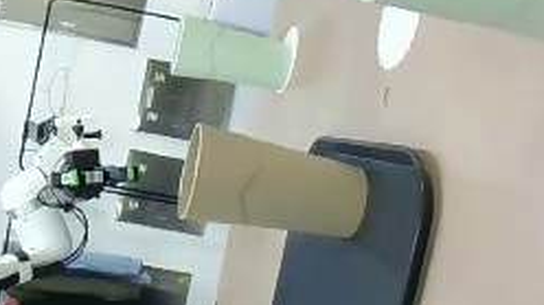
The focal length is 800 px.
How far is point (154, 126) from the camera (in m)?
4.369
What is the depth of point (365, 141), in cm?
68.9
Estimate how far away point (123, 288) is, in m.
4.320
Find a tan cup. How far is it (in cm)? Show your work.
Pixel: (240, 181)
Endpoints: (269, 227), (278, 146)
Span in pixels = sqrt((278 - 269)**2 + (227 - 146)**2) = 81 px
Physical span ~ 7.0 cm
Distance from the camera = focal length * physical span / span in pixels = 800 * 7.0 / 81 = 69.1 cm
